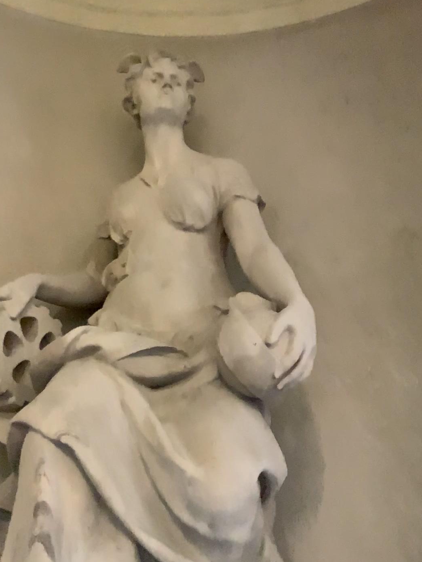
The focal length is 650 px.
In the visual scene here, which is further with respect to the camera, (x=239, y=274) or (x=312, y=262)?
(x=312, y=262)

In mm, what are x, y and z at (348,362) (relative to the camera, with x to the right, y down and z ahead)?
(691, 406, 3283)

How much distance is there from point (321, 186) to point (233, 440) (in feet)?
6.06

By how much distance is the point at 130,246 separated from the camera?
3.04 m

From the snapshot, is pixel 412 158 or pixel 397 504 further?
pixel 412 158

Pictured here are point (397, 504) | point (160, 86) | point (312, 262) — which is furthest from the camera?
point (312, 262)

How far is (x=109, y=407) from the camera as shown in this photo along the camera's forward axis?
2.23m

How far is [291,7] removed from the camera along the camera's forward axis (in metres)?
4.06

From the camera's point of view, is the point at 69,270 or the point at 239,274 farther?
the point at 69,270

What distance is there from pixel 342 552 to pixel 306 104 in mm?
2432

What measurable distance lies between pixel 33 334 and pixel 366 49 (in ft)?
8.15

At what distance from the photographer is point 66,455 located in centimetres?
202

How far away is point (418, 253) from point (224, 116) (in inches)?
58.3

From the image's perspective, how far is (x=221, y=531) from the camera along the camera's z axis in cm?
213

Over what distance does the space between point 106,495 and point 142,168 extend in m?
1.95

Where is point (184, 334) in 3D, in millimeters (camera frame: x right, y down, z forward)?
(-108, 222, 2679)

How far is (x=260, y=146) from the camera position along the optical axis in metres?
3.82

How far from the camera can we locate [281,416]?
3.31m

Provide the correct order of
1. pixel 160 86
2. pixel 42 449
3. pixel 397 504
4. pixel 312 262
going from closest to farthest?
pixel 42 449 → pixel 397 504 → pixel 160 86 → pixel 312 262

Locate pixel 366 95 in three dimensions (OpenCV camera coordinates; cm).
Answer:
(88, -105, 366)

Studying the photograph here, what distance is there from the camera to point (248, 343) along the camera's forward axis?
7.55 ft

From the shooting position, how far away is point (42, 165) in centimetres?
372

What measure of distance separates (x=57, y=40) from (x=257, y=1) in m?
1.31
